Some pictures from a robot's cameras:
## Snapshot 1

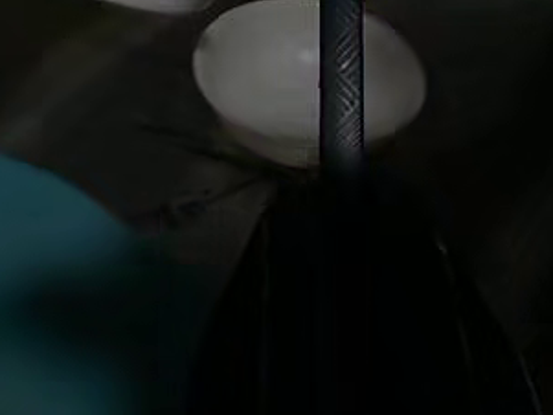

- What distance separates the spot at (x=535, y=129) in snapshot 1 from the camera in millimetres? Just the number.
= 506
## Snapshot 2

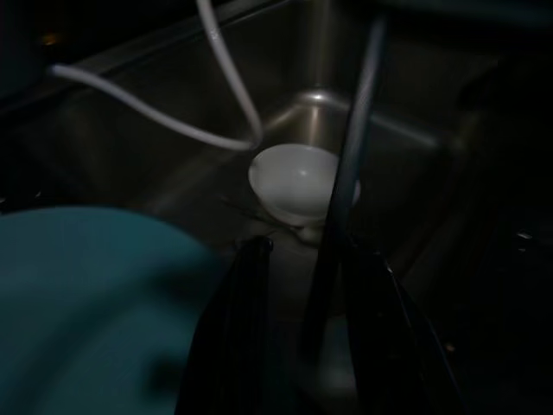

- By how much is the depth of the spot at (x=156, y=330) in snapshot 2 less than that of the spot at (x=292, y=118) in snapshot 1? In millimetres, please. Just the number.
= 366
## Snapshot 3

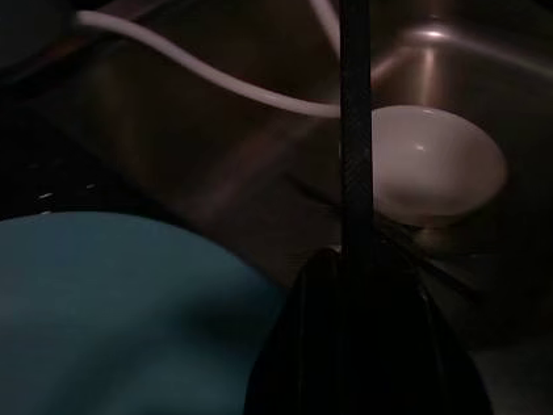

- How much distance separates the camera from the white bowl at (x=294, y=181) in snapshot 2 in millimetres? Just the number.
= 532
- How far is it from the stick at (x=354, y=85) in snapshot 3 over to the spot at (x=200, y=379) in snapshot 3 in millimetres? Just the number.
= 109
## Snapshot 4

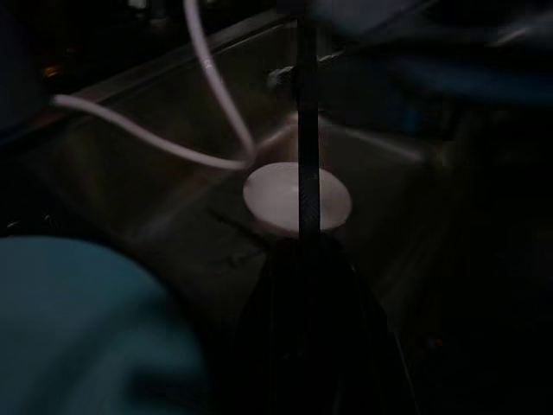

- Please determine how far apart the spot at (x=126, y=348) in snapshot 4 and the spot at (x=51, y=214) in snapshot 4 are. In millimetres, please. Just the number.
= 123
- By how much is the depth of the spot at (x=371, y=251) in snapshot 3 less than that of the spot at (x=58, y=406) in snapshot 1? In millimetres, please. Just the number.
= 69
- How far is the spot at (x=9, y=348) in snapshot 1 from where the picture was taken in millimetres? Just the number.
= 167
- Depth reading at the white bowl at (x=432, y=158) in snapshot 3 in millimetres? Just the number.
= 516
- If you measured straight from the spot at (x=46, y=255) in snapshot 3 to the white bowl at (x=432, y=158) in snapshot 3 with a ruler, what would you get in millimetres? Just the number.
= 402
